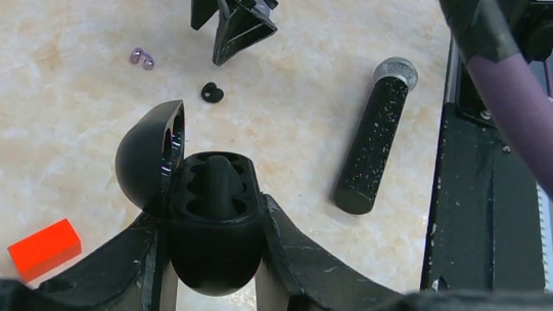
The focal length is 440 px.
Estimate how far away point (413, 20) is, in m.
0.69
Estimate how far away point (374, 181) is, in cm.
43.6
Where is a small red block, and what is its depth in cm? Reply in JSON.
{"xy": [49, 248], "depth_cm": 34.6}
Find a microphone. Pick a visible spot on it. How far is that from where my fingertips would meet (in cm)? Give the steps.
Where the fingertips would meet: at (214, 206), depth ≈ 14.9 cm
Microphone: at (396, 76), depth ≈ 52.7 cm
Ahead = object depth - fingertip depth = 52.7 - 14.9 = 37.8 cm
Right of the fingertips ≈ 21.7 cm
Down from the fingertips ≈ -10.6 cm
Straight-line distance = √(ahead² + right² + down²) = √(37.8² + 21.7² + (-10.6)²) = 44.9 cm
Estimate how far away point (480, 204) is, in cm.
48.2
